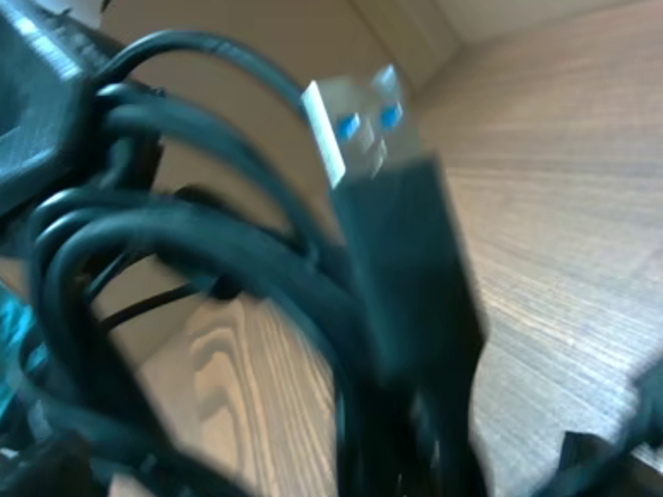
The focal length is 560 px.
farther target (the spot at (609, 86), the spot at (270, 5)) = the spot at (270, 5)
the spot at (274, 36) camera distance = 84 centimeters
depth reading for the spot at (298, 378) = 51 centimeters
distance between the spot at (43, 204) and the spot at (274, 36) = 80 centimeters
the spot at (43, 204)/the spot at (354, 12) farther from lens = the spot at (354, 12)
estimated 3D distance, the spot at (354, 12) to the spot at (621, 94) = 49 centimeters
